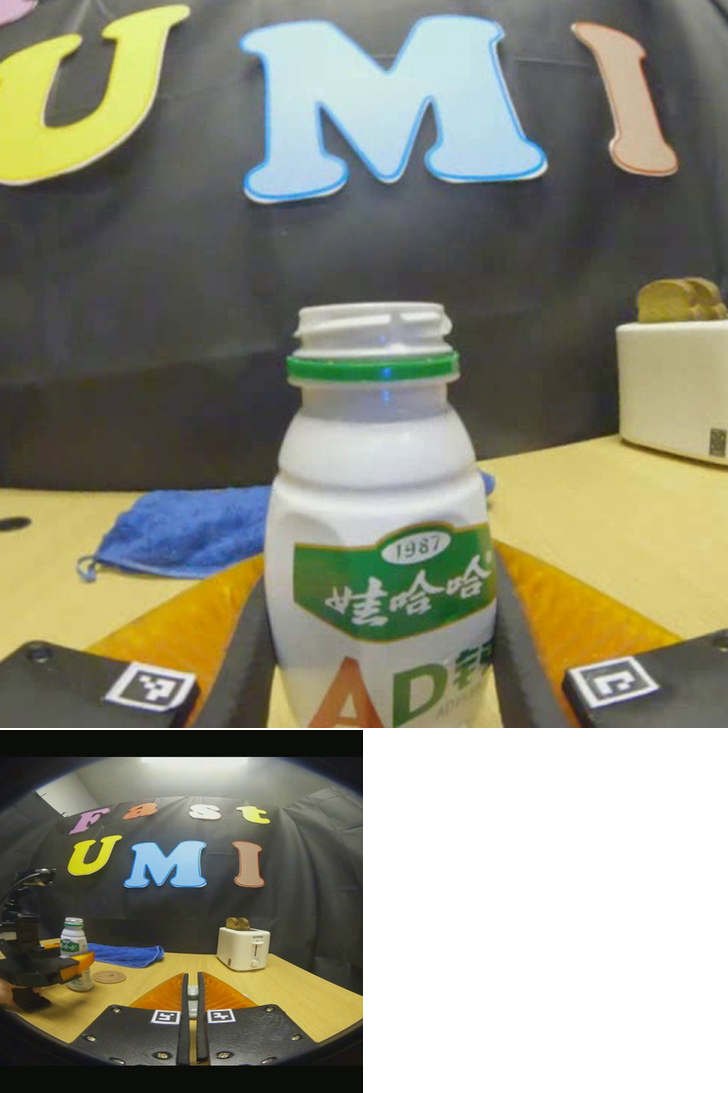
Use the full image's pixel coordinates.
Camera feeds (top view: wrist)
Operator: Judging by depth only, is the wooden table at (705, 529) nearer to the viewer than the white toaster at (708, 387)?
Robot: yep
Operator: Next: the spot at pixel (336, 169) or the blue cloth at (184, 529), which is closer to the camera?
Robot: blue cloth at (184, 529)
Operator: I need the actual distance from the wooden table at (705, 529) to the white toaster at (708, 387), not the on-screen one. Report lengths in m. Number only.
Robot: 0.181
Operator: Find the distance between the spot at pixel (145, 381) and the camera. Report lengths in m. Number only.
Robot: 0.540
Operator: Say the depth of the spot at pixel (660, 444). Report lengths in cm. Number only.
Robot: 48.1
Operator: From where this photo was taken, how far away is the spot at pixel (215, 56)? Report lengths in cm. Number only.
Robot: 50.9
